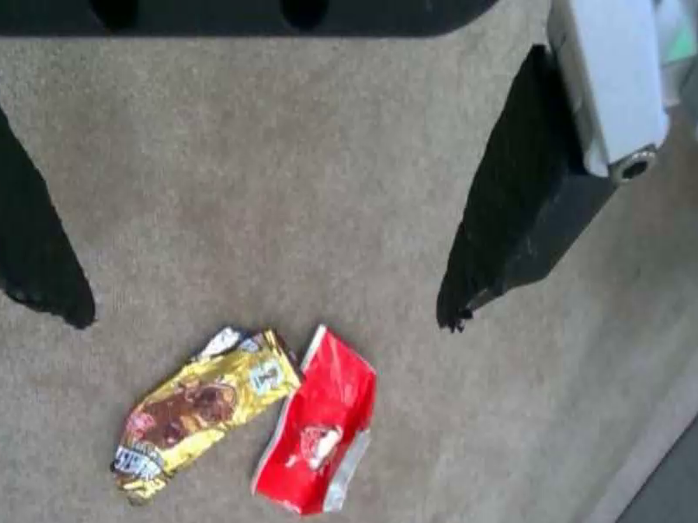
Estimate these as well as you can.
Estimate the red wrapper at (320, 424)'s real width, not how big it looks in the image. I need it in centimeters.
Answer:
8.4
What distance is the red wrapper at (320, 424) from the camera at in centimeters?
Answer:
40.8
